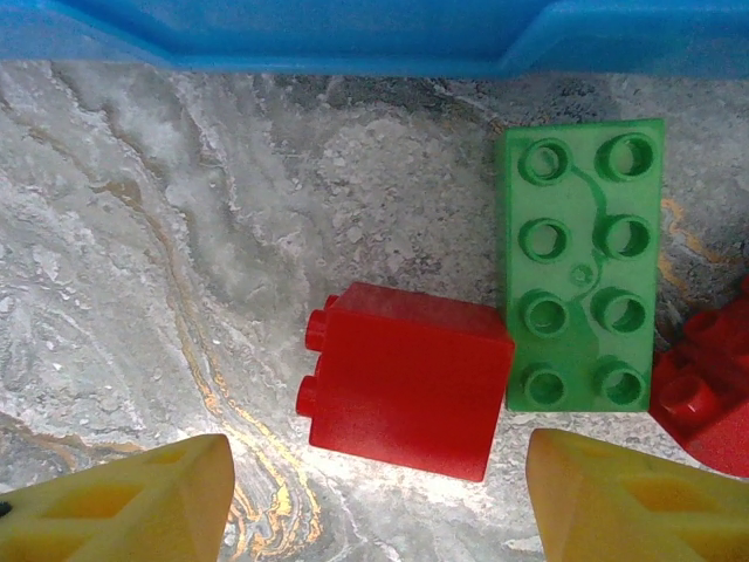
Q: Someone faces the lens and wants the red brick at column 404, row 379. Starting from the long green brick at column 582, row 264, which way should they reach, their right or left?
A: right
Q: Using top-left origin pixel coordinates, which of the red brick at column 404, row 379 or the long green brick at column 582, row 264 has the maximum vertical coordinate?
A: the red brick
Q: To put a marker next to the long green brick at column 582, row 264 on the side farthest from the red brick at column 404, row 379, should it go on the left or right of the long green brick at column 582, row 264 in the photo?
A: right
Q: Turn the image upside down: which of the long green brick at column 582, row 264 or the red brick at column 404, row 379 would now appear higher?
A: the red brick
